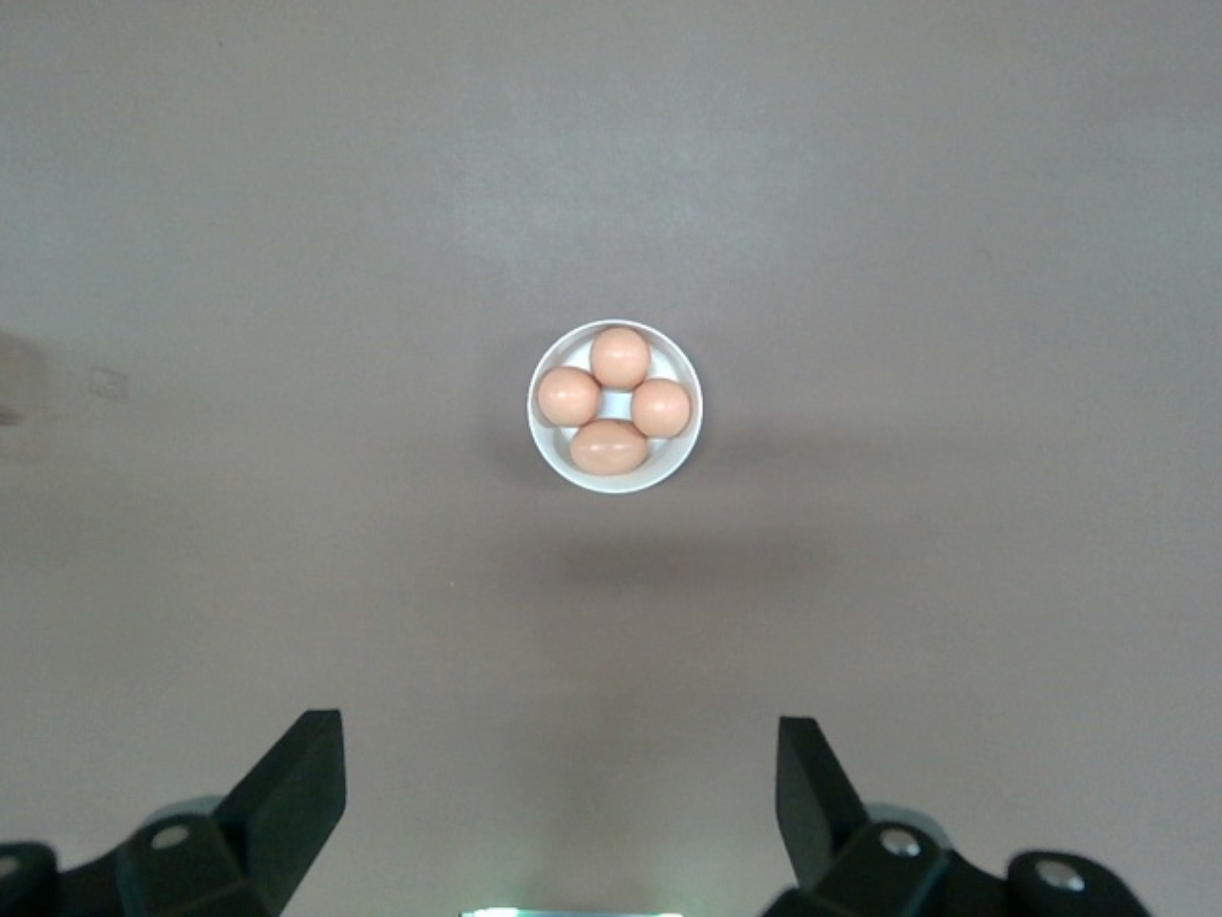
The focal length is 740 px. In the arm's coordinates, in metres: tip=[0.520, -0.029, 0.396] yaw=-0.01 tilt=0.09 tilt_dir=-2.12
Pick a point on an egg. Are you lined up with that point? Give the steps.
Egg: at (608, 447)
Spot straight below the gripper: (618, 448)
Error right in the image ≈ -0.007 m
Error up in the image ≈ 0.001 m
Image right, in the arm's axes = (cos(yaw), sin(yaw)) = (cos(-0.01), sin(-0.01)) = (1.000, -0.010)
Image up, in the arm's axes = (-sin(yaw), cos(yaw)) = (0.010, 1.000)
Move = error right × image right + error up × image up = -0.007 × (1.000, -0.010) + 0.001 × (0.010, 1.000) = (-0.007, 0.001) m
Target = tip + move = (0.520, -0.029) + (-0.007, 0.001) = (0.513, -0.028) m
Distance to move = √((-0.007)² + 0.001²) = 0.007 m
Lined up (within 0.02 m)? 0.007 < 0.02, so yes
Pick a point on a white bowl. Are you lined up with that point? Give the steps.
White bowl: at (569, 352)
Spot straight below the gripper: (618, 448)
Error right in the image ≈ -0.035 m
Error up in the image ≈ 0.066 m
Image right, in the arm's axes = (cos(yaw), sin(yaw)) = (cos(-0.01), sin(-0.01)) = (1.000, -0.010)
Image up, in the arm's axes = (-sin(yaw), cos(yaw)) = (0.010, 1.000)
Move = error right × image right + error up × image up = -0.035 × (1.000, -0.010) + 0.066 × (0.010, 1.000) = (-0.034, 0.066) m
Target = tip + move = (0.520, -0.029) + (-0.034, 0.066) = (0.486, 0.037) m
Distance to move = √((-0.034)² + 0.066²) = 0.074 m
Lined up (within 0.02 m)? 0.074 ≥ 0.02, so no
